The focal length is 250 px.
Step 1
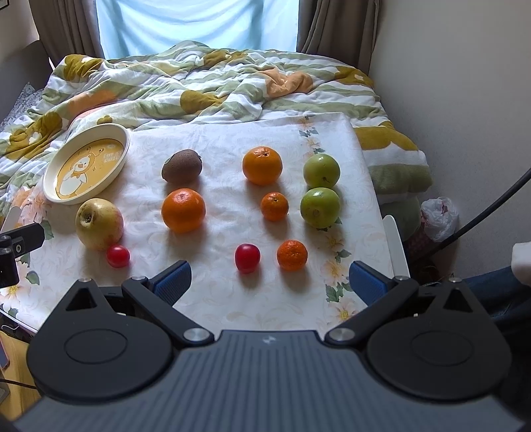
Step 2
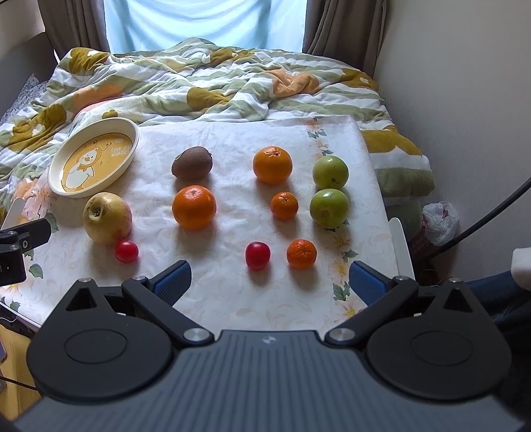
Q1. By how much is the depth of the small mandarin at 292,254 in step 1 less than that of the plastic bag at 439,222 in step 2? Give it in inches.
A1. 15.4 inches.

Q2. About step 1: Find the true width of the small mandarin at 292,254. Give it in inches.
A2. 1.4 inches.

